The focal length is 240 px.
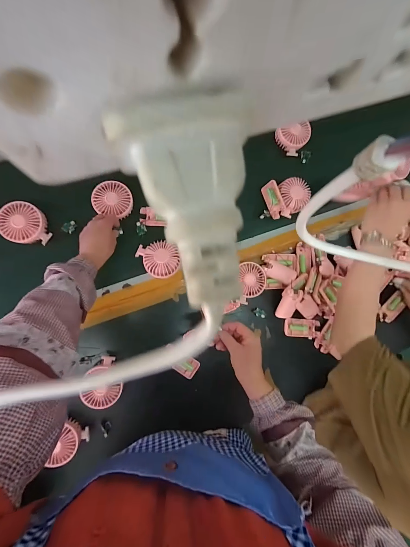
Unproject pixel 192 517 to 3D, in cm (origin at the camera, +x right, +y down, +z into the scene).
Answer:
(-1.1, 21.8, 21.7)

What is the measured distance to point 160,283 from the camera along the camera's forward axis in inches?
23.79

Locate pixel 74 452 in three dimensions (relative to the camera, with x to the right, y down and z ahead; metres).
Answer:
(-0.278, 0.380, 0.516)

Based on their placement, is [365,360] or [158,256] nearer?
[365,360]

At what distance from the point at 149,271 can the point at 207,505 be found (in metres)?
0.42

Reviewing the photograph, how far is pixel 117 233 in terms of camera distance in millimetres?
554

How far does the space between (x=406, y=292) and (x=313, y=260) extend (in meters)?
0.27

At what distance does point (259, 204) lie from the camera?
2.150 feet

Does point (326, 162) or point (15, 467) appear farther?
point (326, 162)

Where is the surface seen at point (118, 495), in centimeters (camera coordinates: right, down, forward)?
(-7.7, 19.8, 21.7)

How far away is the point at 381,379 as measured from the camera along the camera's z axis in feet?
1.41

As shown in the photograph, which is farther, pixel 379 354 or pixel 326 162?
pixel 326 162

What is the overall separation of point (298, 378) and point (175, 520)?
0.60m

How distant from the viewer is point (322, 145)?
0.66 meters

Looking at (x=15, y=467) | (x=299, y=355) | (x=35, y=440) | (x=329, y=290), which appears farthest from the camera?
(x=299, y=355)

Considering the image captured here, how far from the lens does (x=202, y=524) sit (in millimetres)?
209

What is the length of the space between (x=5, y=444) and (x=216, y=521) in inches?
7.57

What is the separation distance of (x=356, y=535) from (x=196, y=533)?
18.0 centimetres

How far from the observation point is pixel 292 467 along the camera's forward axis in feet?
1.14

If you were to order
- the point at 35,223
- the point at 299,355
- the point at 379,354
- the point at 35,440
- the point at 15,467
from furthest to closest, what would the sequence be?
1. the point at 299,355
2. the point at 35,223
3. the point at 379,354
4. the point at 35,440
5. the point at 15,467

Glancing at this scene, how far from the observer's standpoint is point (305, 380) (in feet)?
2.31

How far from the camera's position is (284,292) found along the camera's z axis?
0.60 metres

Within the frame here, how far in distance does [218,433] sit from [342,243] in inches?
24.89
